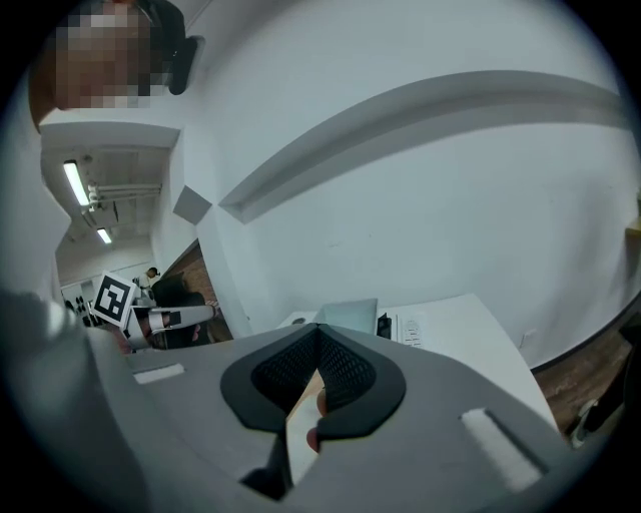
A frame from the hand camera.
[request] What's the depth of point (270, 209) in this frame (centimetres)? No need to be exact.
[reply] About 83 cm.
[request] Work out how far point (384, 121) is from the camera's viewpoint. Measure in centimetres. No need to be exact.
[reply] About 48 cm.
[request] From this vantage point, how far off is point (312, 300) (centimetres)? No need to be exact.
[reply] About 82 cm.
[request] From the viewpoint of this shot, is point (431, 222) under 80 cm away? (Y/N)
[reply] Y.
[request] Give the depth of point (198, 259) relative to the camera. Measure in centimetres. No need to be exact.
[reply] About 162 cm.
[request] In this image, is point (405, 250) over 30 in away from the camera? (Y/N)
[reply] N.
